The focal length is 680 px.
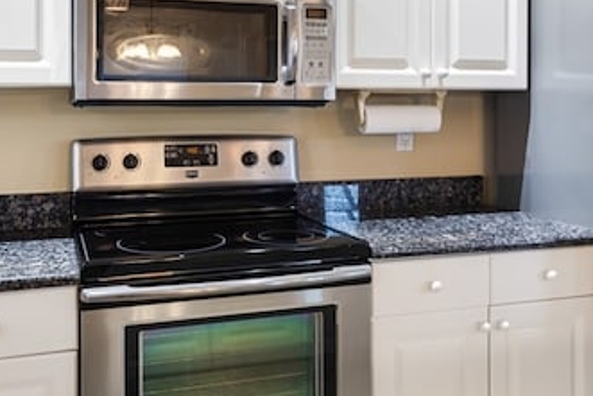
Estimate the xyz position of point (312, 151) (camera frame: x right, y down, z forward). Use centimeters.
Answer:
(6, -17, 251)

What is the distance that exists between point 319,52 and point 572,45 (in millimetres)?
850

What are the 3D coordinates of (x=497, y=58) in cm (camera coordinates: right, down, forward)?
(70, -49, 239)

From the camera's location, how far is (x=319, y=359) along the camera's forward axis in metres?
1.87

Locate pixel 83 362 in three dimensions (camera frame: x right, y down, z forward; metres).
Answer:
(-0.52, 0.40, 1.64)

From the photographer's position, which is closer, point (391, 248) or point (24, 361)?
point (24, 361)

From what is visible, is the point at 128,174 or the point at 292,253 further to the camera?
the point at 128,174

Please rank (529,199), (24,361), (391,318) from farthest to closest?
1. (529,199)
2. (391,318)
3. (24,361)

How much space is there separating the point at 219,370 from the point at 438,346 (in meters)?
0.66

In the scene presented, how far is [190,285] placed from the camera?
5.63ft

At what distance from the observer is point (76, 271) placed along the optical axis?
1.65 m

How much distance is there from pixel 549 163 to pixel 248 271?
4.00 feet

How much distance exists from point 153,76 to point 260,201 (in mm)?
614

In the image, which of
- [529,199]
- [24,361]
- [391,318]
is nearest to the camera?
[24,361]

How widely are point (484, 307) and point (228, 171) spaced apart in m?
0.93

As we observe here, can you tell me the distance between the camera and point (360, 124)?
247cm

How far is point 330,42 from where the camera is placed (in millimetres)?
2134

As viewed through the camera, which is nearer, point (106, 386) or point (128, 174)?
point (106, 386)

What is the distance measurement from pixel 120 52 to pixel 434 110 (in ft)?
3.88

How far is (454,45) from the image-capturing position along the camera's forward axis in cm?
233

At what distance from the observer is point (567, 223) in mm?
2320

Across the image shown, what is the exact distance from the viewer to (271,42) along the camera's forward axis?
82.6 inches

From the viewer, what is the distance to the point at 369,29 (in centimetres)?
223
